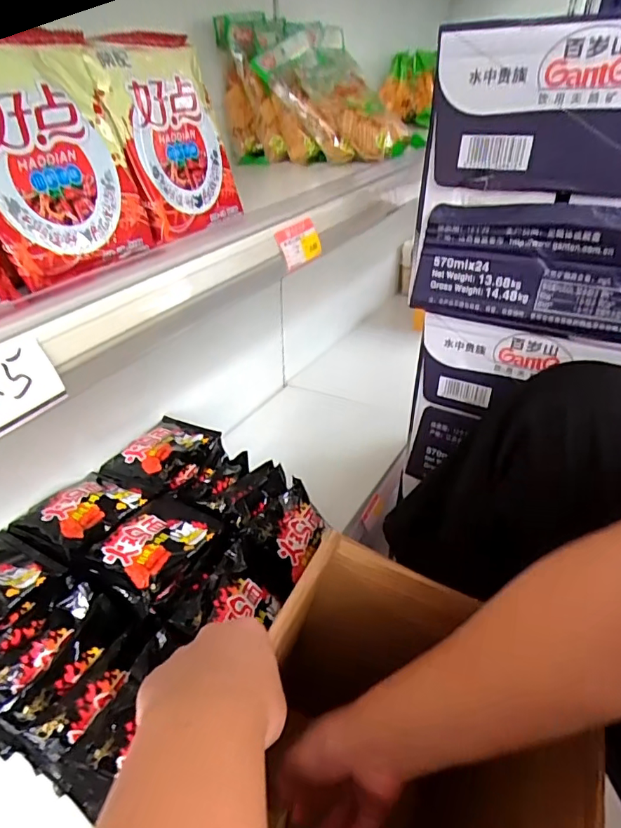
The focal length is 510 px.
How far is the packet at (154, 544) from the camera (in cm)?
65.9
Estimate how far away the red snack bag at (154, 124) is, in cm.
40.5
